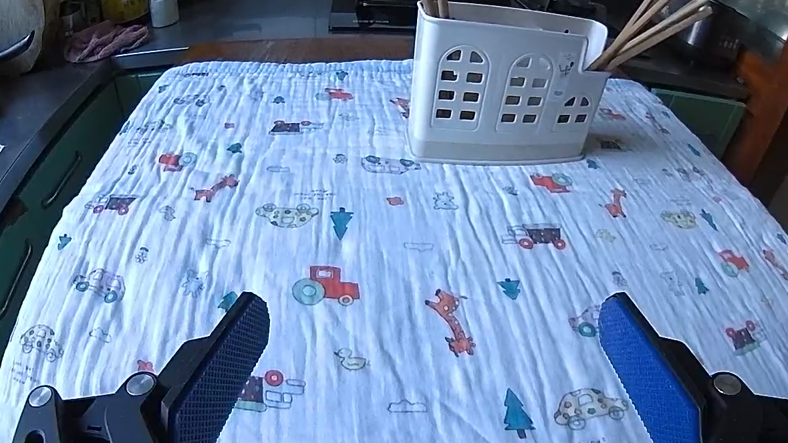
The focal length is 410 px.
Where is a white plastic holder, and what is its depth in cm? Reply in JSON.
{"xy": [502, 85], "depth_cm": 35.5}
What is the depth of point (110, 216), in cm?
27.8
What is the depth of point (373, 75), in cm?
53.2
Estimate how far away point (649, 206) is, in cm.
38.0
